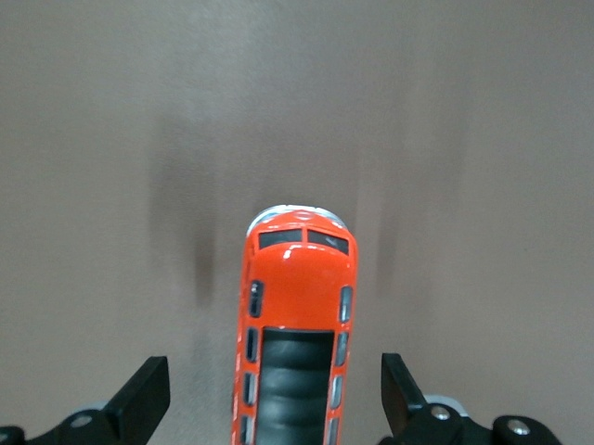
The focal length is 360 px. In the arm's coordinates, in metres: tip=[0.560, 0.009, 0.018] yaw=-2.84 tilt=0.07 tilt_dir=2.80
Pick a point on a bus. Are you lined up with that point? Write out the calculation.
Bus: pixel (295, 326)
Spot straight below the gripper: (277, 362)
Error right in the image ≈ 0.007 m
Error up in the image ≈ 0.027 m
Image right, in the arm's axes = (cos(yaw), sin(yaw)) = (cos(-2.84), sin(-2.84)) = (-0.955, -0.297)
Image up, in the arm's axes = (-sin(yaw), cos(yaw)) = (0.297, -0.955)
Move = error right · image right + error up · image up = 0.007 · (-0.955, -0.297) + 0.027 · (0.297, -0.955) = (0.001, -0.028) m
Goal = tip + move = (0.560, 0.009) + (0.001, -0.028) = (0.561, -0.019) m
Distance to move = √(0.001² + (-0.028)²) = 0.028 m
Lined up (within 0.02 m)? 0.028 ≥ 0.02, so no
